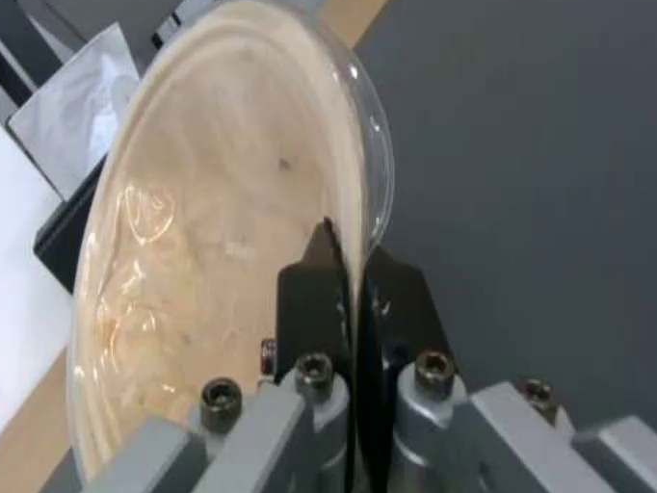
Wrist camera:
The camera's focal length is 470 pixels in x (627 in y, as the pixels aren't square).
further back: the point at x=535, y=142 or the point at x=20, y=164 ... The point at x=20, y=164.
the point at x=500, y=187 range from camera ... 8.3 inches.
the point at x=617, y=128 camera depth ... 7.4 inches.
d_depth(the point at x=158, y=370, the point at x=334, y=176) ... 2.1 inches.
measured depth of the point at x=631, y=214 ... 6.4 inches.
